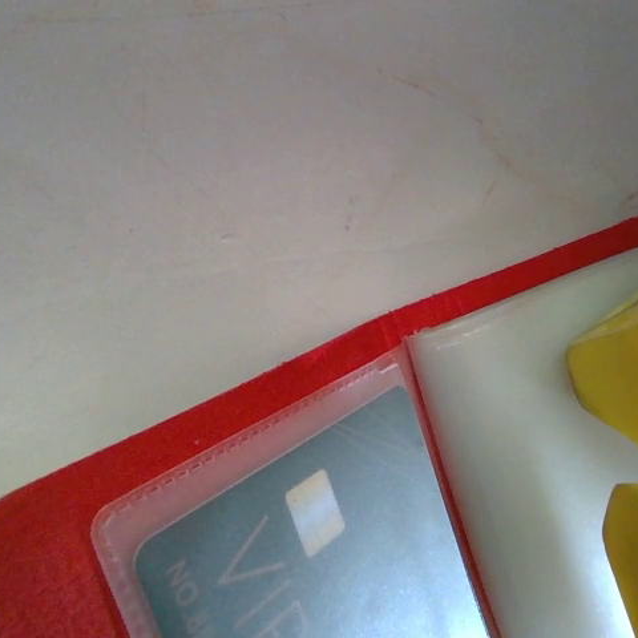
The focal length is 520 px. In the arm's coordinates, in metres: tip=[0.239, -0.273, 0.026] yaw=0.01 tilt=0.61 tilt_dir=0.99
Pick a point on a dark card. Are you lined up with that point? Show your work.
Dark card: at (273, 557)
Going straight down, the gripper lands at: (374, 512)
Gap right in the picture: about -0.021 m
Gap up in the picture: about 0.000 m
Picture right, in the arm's axes = (cos(yaw), sin(yaw)) = (cos(0.01), sin(0.01)) = (1.000, 0.010)
Picture up, in the arm's axes = (-sin(yaw), cos(yaw)) = (-0.010, 1.000)
Move = gap right * picture right + gap up * picture up = -0.021 * (1.000, 0.010) + 0.000 * (-0.010, 1.000) = (-0.021, 0.000) m
Target = tip + move = (0.239, -0.273) + (-0.021, 0.000) = (0.218, -0.273) m
Length of the move = sqrt((-0.021)^2 + 0.000^2) = 0.021 m
Lined up (within 0.02 m)? 0.021 >= 0.02, so no
